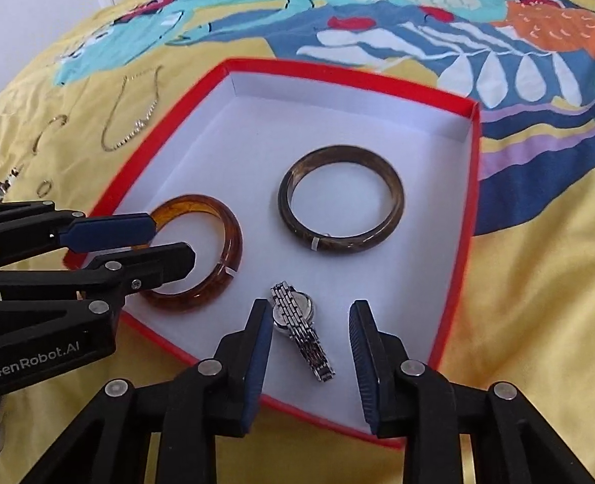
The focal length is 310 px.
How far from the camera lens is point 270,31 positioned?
32.5cm

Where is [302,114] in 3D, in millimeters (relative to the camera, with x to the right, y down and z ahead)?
(3, -98, 229)

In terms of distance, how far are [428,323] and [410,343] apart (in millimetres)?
14

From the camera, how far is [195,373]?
7.5 cm

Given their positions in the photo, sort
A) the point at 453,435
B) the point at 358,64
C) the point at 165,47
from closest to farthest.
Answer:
the point at 453,435, the point at 358,64, the point at 165,47

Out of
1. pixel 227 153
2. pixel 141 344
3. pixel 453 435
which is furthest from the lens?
pixel 227 153

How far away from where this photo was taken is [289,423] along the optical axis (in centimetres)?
12.8

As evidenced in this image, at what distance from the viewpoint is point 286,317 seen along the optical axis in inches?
5.92

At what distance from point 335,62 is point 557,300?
273mm

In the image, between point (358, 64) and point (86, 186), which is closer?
point (86, 186)

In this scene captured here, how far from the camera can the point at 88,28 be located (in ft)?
2.03

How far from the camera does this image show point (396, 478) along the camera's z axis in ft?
0.34

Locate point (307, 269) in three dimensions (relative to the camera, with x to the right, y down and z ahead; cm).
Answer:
(0.5, 1.5, 16.6)

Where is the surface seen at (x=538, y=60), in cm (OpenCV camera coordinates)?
(28.7, -21.5, 24.3)

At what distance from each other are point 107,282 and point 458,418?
0.393ft

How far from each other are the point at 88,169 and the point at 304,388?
0.26 metres

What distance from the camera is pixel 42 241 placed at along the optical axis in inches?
4.76

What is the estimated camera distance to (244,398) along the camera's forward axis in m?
0.07

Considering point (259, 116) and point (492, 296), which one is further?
point (259, 116)

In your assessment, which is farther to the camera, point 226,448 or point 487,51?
point 487,51

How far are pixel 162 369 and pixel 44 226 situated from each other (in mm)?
97

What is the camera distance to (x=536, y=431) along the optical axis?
47 millimetres
